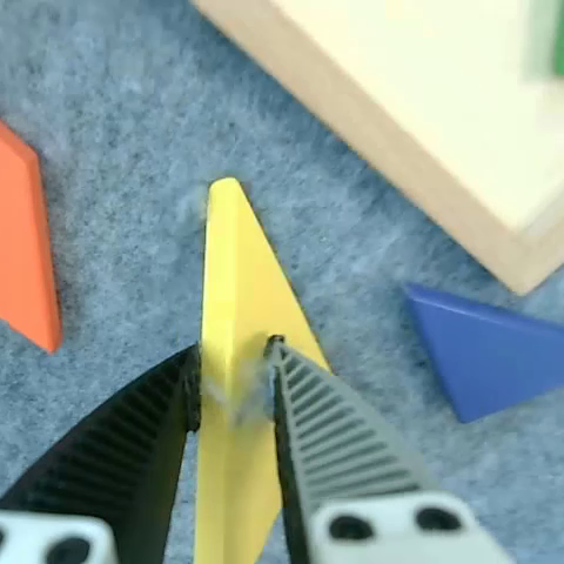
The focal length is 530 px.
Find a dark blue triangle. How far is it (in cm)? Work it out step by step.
Position in the image: (499, 354)
Edges: (482, 416), (512, 311)
Span in pixels = √((512 - 482)² + (416 - 311)²) = 109 px
True span ≈ 3.1 cm
Distance = focal length × true span / span in pixels = 530 × 3.1 / 109 = 15.1 cm
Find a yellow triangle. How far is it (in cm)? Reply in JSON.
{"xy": [235, 270], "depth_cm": 12.1}
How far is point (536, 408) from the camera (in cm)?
16.0
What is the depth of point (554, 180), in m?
0.126
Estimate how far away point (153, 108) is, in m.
0.117
